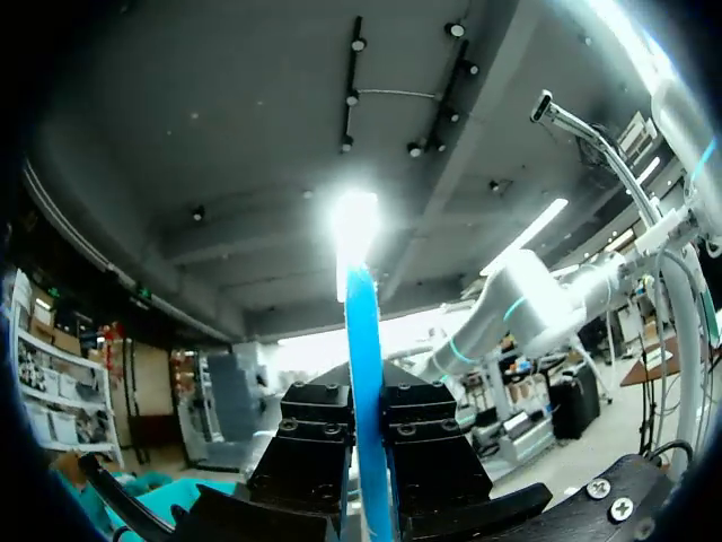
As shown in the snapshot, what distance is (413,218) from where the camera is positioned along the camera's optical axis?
278.0 centimetres

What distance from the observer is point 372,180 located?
92.11 inches

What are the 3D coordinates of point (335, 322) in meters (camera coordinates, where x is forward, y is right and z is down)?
(4.957, -0.678, 0.944)

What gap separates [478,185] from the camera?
2.650 metres

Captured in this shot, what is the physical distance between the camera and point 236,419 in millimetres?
1328

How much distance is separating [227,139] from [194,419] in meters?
3.716

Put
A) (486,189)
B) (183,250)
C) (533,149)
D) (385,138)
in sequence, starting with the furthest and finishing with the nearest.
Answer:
(486,189) > (183,250) > (533,149) > (385,138)

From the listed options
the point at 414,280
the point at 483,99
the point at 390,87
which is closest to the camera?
the point at 483,99

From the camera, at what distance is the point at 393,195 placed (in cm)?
259.1

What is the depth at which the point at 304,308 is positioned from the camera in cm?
500.4

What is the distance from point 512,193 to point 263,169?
320.3 centimetres

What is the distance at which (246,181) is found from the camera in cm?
195.2

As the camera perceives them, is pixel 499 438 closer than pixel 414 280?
Yes

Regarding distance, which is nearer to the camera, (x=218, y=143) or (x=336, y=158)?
(x=218, y=143)

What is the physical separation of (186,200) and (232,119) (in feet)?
3.527

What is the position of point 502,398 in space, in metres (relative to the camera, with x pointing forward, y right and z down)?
(1.599, 1.139, 1.017)

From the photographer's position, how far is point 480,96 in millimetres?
1229

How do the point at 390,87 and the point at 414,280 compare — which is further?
the point at 414,280

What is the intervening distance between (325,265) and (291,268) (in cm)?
52.6

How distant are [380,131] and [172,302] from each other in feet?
10.592

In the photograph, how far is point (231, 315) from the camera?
12.522ft

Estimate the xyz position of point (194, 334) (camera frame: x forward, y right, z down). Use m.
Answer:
(3.658, -3.371, 1.112)

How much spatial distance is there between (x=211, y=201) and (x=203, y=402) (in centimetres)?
287.3
